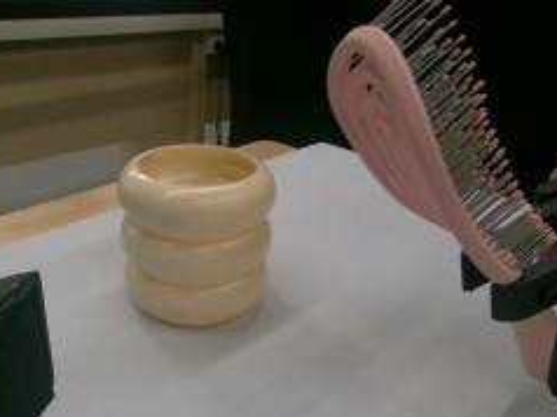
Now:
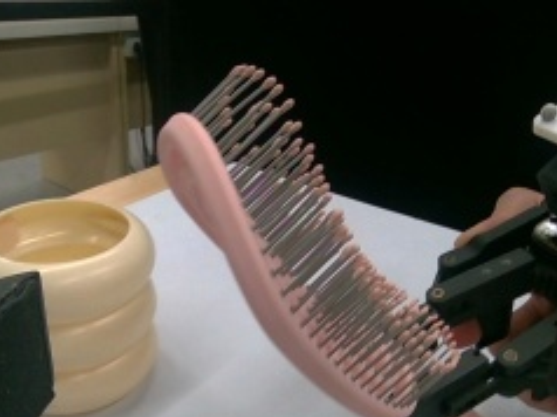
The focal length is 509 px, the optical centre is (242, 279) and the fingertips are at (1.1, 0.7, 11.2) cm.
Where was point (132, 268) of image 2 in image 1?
[256, 201]
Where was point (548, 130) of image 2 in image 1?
out of view
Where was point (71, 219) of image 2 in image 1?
[200, 164]
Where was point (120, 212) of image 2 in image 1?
[247, 157]
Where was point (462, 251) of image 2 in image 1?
out of view
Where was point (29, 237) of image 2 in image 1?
[166, 175]
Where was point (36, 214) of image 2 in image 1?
[172, 157]
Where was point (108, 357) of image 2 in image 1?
[228, 278]
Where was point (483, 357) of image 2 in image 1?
out of view
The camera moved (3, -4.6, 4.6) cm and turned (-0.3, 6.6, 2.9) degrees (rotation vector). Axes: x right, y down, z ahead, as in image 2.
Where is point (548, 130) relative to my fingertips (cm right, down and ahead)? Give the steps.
In image 1: out of view, so can't triangulate
Estimated depth: about 18.2 cm
Right of the camera: about 11.1 cm
Down from the camera: about -5.4 cm
From the fingertips = (right, down, depth) - fingertips = (11.1, -5.4, 18.2) - (1.1, 0.7, 11.2) = (10.0, -6.1, 7.0) cm
Between the fingers? no
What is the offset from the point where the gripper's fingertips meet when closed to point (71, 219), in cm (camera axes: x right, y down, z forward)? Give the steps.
In image 1: (200, 164)
Lens distortion: small
With the camera's turn undone = (200, 164) rotated by (0.3, -6.6, -2.9) degrees = (134, 163)
Parallax in x = 134 - 71 = 63 px
Pixels from centre = 134 - 242 = -108 px
Depth = (focal length * move right - pixels from centre * move ahead) / parallax = (509 * 3 - (-108) * 4.6) / 63 = (1527 - (-496.8)) / 63 = 2023.8 / 63 = 32.1 cm
Right of the camera = (x - centre x) * depth / focal length = (71 - 242) * 32.1 / 509 = -10.8 cm
Down from the camera = (y - centre y) * depth / focal length = (219 - 279) * 32.1 / 509 = -3.8 cm
From the fingertips = (right, down, depth) - fingertips = (-10.8, -3.8, 32.1) - (1.1, 0.7, 11.2) = (-11.9, -4.5, 20.9) cm
Between the fingers? no
